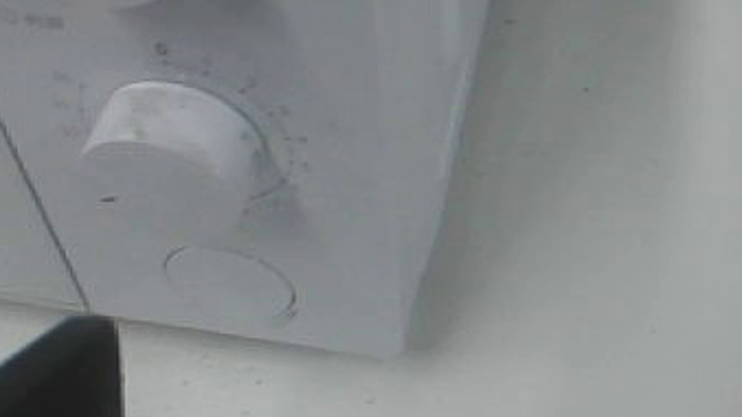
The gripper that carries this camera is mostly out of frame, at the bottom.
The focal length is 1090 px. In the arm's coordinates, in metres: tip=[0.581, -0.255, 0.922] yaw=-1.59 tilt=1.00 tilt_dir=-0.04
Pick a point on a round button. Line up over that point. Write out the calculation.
Round button: at (225, 282)
Going straight down, the gripper lands: below the picture
Gap right in the picture ~ -0.059 m
Gap up in the picture ~ 0.093 m
Picture right, in the arm's axes = (cos(yaw), sin(yaw)) = (cos(-1.59), sin(-1.59)) = (-0.019, -1.000)
Picture up, in the arm's axes = (-sin(yaw), cos(yaw)) = (1.000, -0.019)
Move = gap right * picture right + gap up * picture up = -0.059 * (-0.019, -1.000) + 0.093 * (1.000, -0.019) = (0.094, 0.057) m
New position = tip + move = (0.581, -0.255) + (0.094, 0.057) = (0.675, -0.198) m
Distance to move = sqrt(0.094**2 + 0.057**2) = 0.110 m
Lined up to begin with (within 0.02 m)? 0.110 >= 0.02, so no
